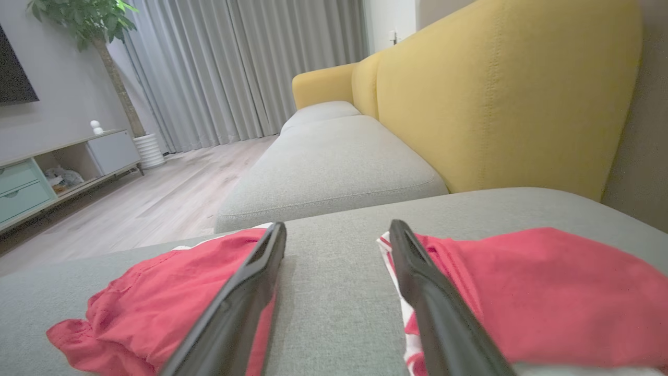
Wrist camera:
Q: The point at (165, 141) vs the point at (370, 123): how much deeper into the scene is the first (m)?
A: 2.40 meters.
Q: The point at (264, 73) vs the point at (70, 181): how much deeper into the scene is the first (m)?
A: 1.23 meters.
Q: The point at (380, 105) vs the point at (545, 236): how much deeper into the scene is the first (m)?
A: 1.18 meters.
